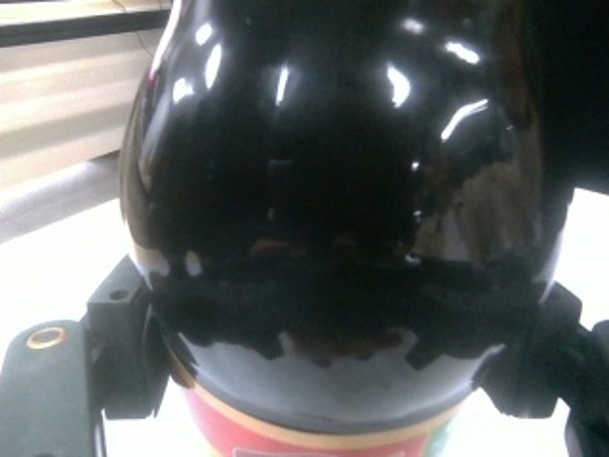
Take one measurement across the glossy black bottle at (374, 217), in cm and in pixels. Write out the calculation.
Physical size: about 6.2 cm
Opposite edges: (126, 217), (564, 217)
Size in pixels = 564 - 126 = 438 px
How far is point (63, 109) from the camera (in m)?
1.399
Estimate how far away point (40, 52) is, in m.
1.278
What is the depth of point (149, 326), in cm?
8.0
